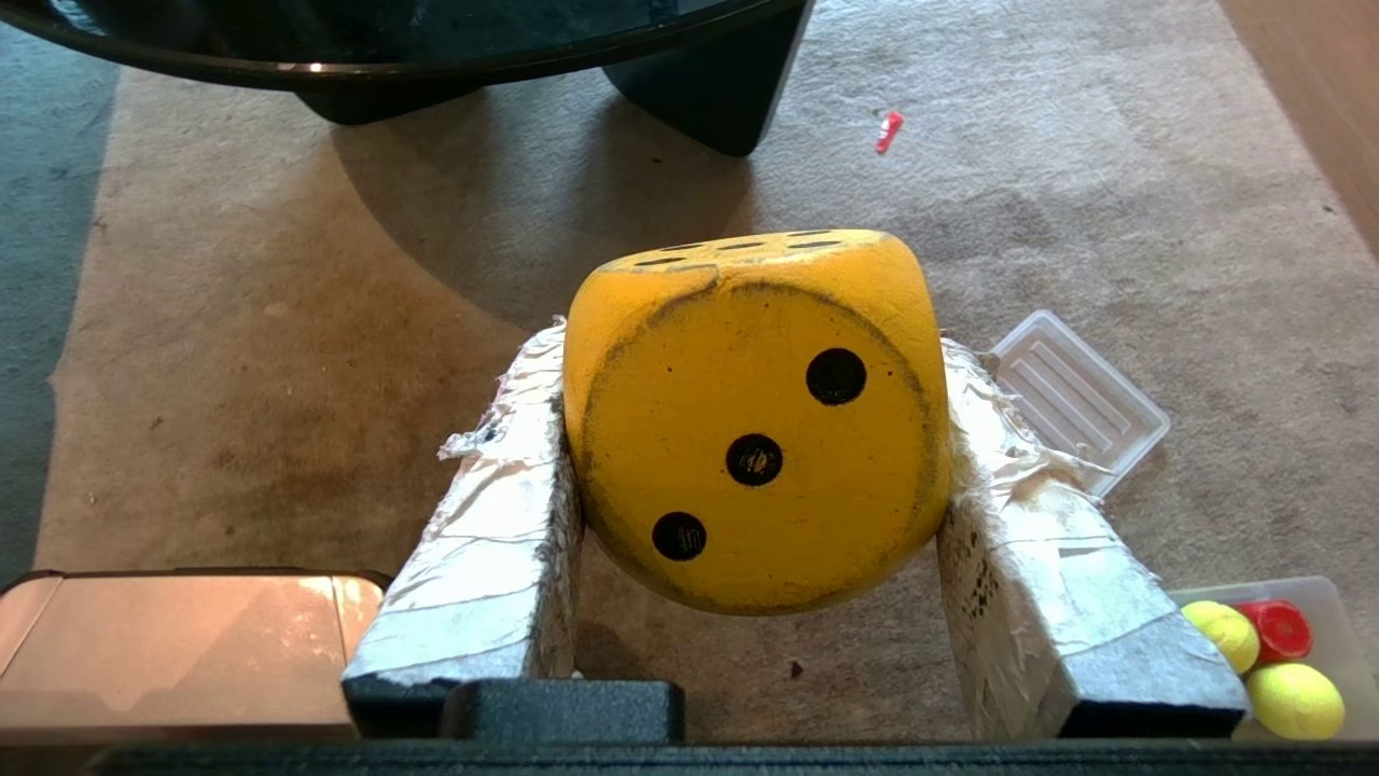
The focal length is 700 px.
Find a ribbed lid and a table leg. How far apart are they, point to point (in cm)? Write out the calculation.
Ribbed lid: pixel (1077, 395), depth ≈ 75.4 cm
Table leg: pixel (711, 85), depth ≈ 80.9 cm
Difference across the image ≈ 53.8 cm
Depth difference = 80.9 - 75.4 = 5.5 cm
Total distance = √(difference across the image² + depth difference²) = √(53.8² + 5.5²) = 54.1 cm
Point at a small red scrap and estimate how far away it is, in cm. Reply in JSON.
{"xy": [888, 133], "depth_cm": 90.8}
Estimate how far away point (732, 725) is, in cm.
67.7
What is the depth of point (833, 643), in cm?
69.5
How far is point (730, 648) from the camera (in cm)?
70.6
